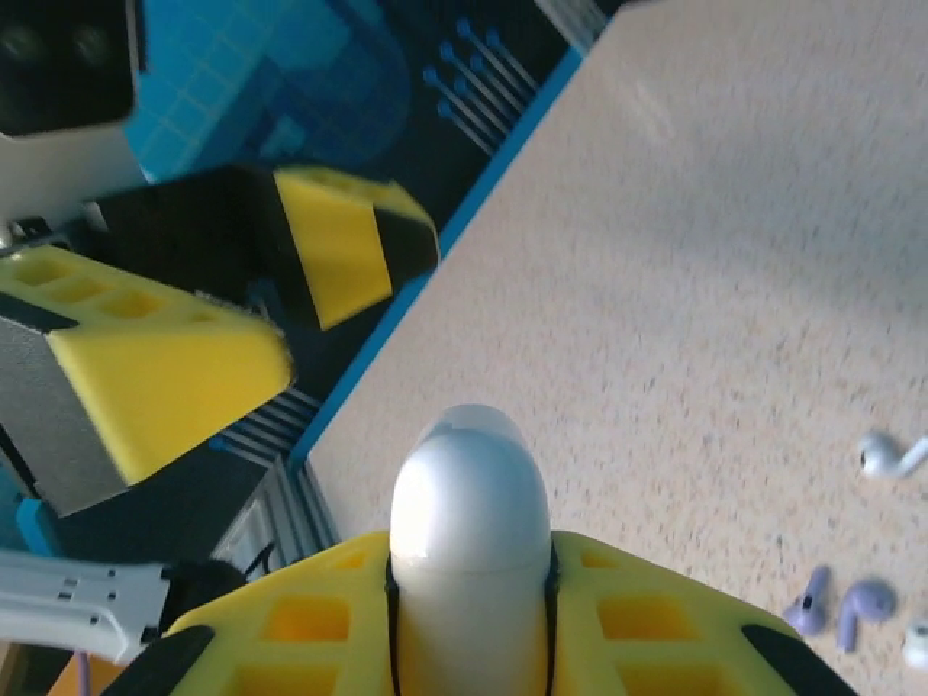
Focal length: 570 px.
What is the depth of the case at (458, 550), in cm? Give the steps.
True span ≈ 2.1 cm
Edges: (390, 550), (551, 550)
Apparent span = 551 − 390 = 161 px
Distance from the camera = focal length × true span ÷ apparent span = 570 × 2.1 ÷ 161 = 7.4 cm
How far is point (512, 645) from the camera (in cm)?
6.9
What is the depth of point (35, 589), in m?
0.422
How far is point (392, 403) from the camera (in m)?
0.649
